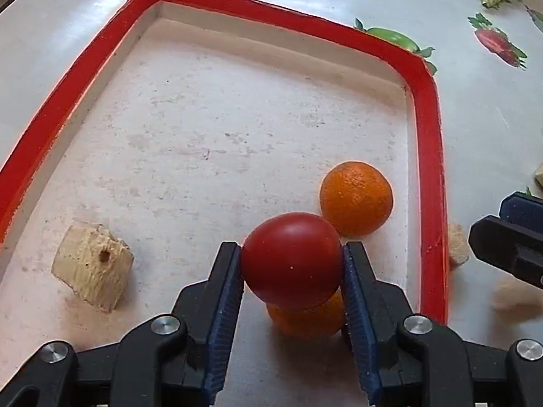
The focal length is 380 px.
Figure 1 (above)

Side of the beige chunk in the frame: left.
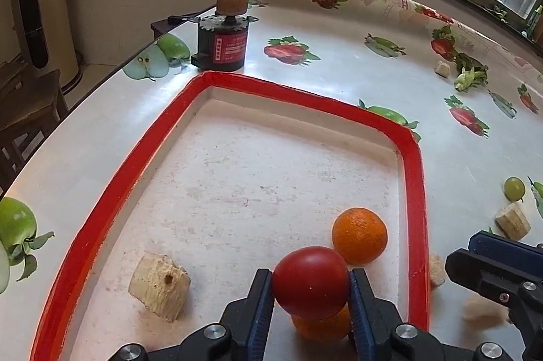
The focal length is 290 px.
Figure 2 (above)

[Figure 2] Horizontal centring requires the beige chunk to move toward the right.
